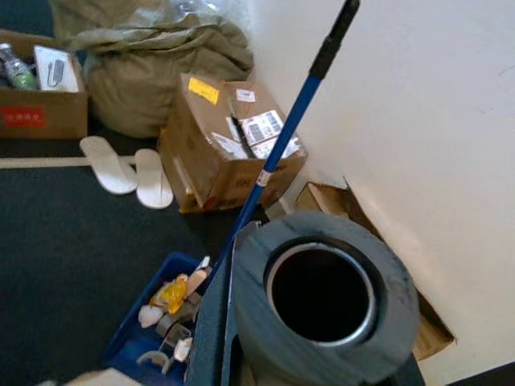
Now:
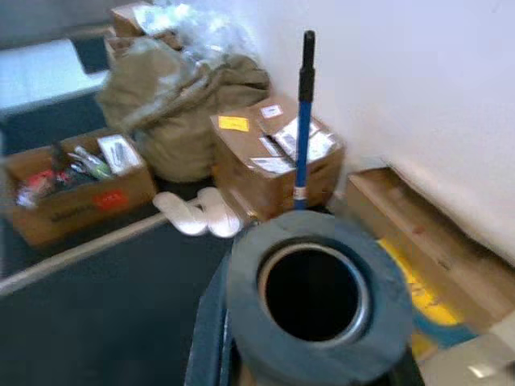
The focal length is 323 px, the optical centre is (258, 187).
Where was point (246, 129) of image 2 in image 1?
[215, 101]
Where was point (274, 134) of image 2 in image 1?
[242, 119]
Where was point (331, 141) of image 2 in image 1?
[297, 147]
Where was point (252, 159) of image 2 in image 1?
[213, 134]
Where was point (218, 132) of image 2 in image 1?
[184, 92]
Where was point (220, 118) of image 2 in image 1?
[191, 79]
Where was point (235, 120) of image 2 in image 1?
[207, 88]
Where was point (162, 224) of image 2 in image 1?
[81, 170]
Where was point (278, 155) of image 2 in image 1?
[240, 141]
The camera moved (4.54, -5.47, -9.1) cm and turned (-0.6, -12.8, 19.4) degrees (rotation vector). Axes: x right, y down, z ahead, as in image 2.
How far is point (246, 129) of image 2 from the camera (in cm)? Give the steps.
Match in image 1: (215, 101)
Lens distortion: small
Without the rotation = (215, 101) rotated by (0.6, 12.8, -19.4) degrees = (260, 106)
Parallax in y = 106 - 129 = -23 px
Pixels from centre = 106 - 187 = -81 px
Depth = (focal length * move down - pixels from centre * move ahead) / parallax = (323 * (-5.47) - (-81) * (-9.1)) / (-23) = (-1766.81 - 737.1) / (-23) = -2503.91 / (-23) = 108.9 cm
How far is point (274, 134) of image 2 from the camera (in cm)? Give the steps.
Match in image 1: (242, 119)
Lens distortion: small
Without the rotation = (242, 119) rotated by (0.6, 12.8, -19.4) degrees = (291, 112)
Parallax in y = 112 - 134 = -22 px
Pixels from centre = 112 - 187 = -75 px
Depth = (focal length * move down - pixels from centre * move ahead) / parallax = (323 * (-5.47) - (-75) * (-9.1)) / (-22) = (-1766.81 - 682.5) / (-22) = -2449.31 / (-22) = 111.3 cm
